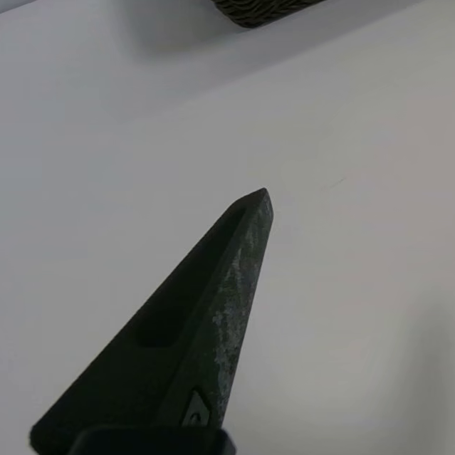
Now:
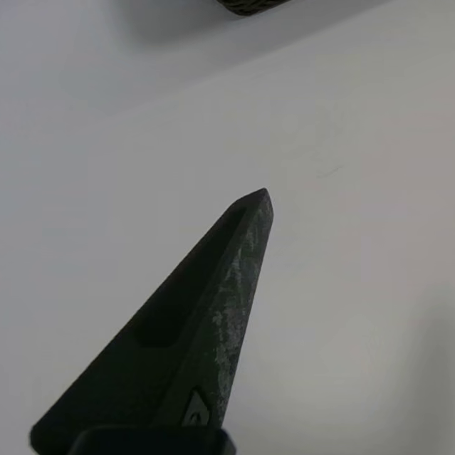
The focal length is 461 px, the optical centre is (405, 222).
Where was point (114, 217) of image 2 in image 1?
[120, 227]
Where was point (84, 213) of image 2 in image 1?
[91, 223]
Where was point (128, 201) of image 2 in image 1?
[134, 211]
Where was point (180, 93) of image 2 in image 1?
[186, 105]
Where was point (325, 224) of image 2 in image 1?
[328, 236]
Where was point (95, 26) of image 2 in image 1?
[102, 38]
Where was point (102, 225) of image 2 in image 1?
[108, 235]
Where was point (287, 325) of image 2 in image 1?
[290, 336]
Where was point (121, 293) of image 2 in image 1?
[127, 303]
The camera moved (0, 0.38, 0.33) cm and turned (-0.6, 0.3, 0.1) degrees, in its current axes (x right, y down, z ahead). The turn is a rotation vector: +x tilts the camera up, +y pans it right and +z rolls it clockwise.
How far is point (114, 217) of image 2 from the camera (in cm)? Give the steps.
Match in image 1: (120, 227)
Lens distortion: small
Without the rotation = (120, 227) rotated by (0.6, -0.3, -0.1) degrees = (117, 223)
Parallax in y = 223 - 217 = 6 px, too small to triangulate
Depth ≈ 28.1 cm
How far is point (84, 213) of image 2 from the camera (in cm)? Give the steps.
Match in image 1: (91, 223)
Lens distortion: too large to triangulate
Depth ≈ 28.6 cm
